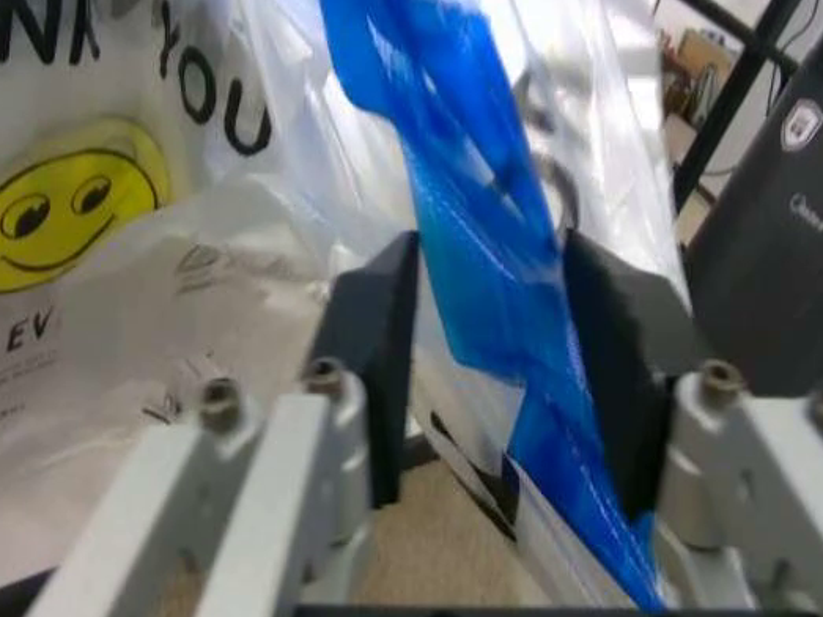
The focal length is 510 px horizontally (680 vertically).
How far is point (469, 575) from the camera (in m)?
0.667
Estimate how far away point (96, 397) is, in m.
0.336
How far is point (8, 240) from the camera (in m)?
0.239
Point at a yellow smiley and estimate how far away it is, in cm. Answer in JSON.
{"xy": [41, 219], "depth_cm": 24.9}
